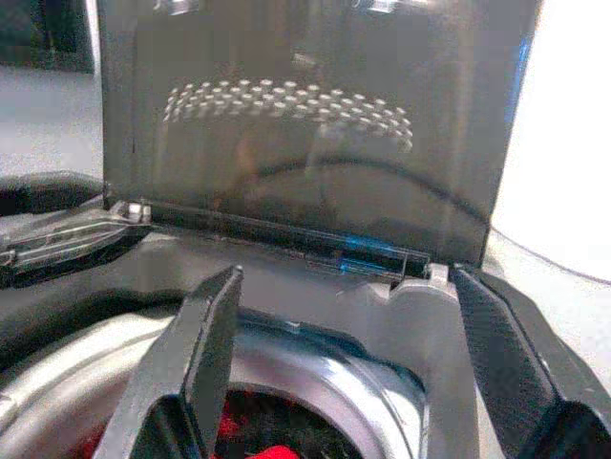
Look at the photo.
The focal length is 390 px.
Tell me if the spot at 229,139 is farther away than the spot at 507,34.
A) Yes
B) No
A) Yes

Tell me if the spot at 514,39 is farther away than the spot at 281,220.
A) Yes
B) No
B) No

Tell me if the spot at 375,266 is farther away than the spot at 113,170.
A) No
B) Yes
A) No

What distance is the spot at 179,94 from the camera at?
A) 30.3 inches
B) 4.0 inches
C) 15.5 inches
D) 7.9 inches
C) 15.5 inches

